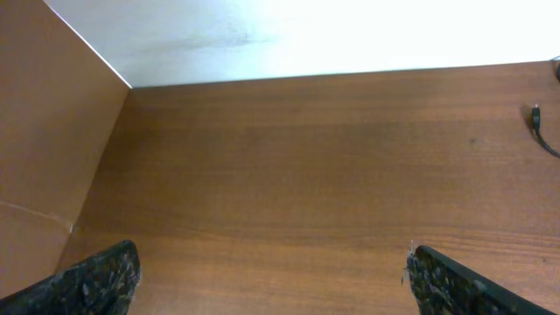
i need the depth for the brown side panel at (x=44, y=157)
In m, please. about 0.60 meters
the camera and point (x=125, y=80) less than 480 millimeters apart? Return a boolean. false
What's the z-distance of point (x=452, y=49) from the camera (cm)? about 62 centimeters
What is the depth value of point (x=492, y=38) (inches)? about 23 inches
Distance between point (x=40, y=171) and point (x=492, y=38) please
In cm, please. about 99 centimeters
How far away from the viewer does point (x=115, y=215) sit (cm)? about 66 centimeters
